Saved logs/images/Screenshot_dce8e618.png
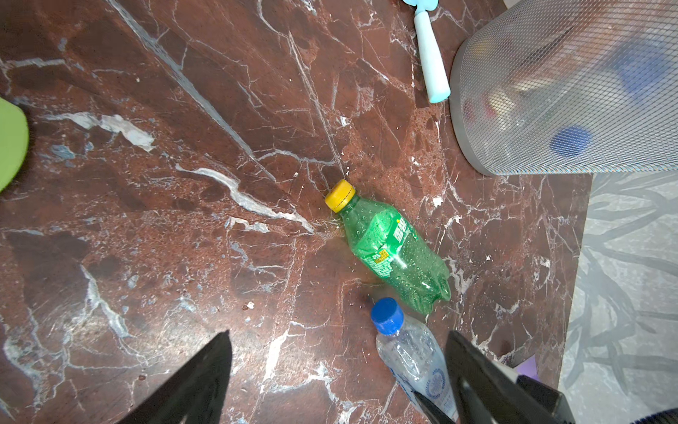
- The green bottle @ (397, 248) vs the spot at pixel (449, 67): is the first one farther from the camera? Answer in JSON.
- {"value": false}
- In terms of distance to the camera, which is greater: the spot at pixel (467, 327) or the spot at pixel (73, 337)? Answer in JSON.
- {"value": "spot at pixel (467, 327)"}
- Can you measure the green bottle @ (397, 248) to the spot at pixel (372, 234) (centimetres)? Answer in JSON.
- {"value_cm": 2.6}
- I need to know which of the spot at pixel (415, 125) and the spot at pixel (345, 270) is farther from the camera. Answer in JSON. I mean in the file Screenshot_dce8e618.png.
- {"value": "spot at pixel (415, 125)"}
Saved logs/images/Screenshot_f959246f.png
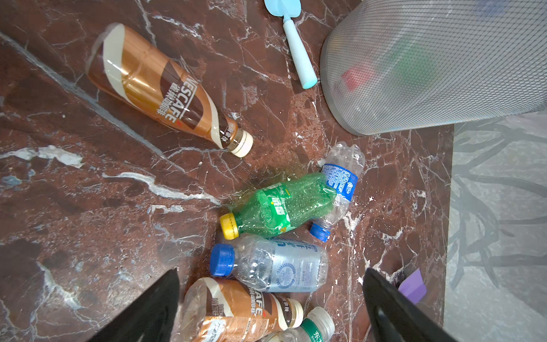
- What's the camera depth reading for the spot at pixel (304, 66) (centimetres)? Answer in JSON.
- {"value_cm": 30.9}
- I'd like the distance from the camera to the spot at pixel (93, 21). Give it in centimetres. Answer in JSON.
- {"value_cm": 20.0}
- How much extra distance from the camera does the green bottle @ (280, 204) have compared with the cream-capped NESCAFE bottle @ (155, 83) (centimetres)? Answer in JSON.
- {"value_cm": 6.9}
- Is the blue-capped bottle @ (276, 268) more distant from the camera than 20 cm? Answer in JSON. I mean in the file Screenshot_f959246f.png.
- {"value": true}
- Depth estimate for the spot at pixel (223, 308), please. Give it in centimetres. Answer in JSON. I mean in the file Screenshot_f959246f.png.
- {"value_cm": 19.5}
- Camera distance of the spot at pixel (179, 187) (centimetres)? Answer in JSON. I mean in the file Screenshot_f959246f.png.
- {"value_cm": 23.5}
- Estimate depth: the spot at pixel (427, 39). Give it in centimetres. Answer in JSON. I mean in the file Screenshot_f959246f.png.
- {"value_cm": 22.8}
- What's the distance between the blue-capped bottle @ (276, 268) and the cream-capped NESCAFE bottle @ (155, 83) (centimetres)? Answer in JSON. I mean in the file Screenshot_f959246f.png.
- {"value_cm": 22.1}
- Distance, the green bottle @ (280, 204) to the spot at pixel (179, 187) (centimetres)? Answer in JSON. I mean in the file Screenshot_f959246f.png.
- {"value_cm": 12.4}
